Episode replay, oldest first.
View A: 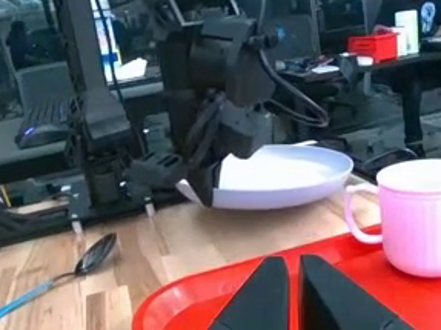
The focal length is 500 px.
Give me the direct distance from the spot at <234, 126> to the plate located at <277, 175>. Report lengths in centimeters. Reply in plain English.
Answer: Taking depth into account, the spot at <234, 126> and the plate located at <277, 175> are 26.2 centimetres apart.
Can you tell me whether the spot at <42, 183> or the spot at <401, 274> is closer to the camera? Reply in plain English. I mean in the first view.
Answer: Comparing the spot at <42, 183> and the spot at <401, 274>, the smaller distance from the camera belongs to the spot at <401, 274>.
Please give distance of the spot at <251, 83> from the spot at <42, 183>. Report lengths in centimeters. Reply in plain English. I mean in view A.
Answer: The vector from the spot at <251, 83> to the spot at <42, 183> has a length of 78.7 centimetres.
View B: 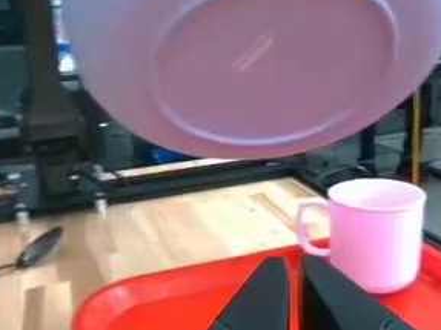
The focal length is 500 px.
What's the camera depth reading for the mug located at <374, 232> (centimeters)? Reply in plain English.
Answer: Seen from the camera, the mug located at <374, 232> lies at a depth of 44.4 centimetres.
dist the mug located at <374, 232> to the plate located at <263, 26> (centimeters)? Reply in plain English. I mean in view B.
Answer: As the crow flies, the mug located at <374, 232> to the plate located at <263, 26> is 24.4 centimetres.
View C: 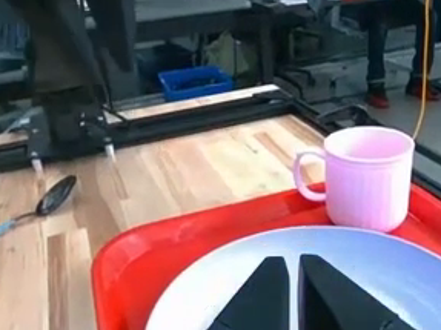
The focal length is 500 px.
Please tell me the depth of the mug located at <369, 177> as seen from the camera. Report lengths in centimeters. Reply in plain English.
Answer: The mug located at <369, 177> sits 47.7 centimetres from the camera.
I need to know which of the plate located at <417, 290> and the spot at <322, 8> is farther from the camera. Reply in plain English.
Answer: Between the spot at <322, 8> and the plate located at <417, 290>, the one that lies farther from the camera is the spot at <322, 8>.
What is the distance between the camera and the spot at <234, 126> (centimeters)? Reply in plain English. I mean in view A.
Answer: The spot at <234, 126> sits 51.6 centimetres from the camera.
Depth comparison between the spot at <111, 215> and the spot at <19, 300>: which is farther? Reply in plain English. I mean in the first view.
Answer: From the camera's viewpoint, the farther of the spot at <111, 215> and the spot at <19, 300> is the spot at <111, 215>.
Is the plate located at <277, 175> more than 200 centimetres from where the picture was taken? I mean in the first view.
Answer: no
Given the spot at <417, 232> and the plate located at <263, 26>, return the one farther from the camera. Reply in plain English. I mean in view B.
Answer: From the camera's viewpoint, the farther of the spot at <417, 232> and the plate located at <263, 26> is the spot at <417, 232>.
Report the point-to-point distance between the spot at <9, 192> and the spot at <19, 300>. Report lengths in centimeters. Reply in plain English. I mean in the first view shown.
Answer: Taking depth into account, the spot at <9, 192> and the spot at <19, 300> are 62.3 centimetres apart.
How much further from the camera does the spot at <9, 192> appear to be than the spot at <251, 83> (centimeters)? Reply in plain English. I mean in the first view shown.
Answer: Subtracting the depth of the spot at <251, 83> from that of the spot at <9, 192> gives 65.9 centimetres.
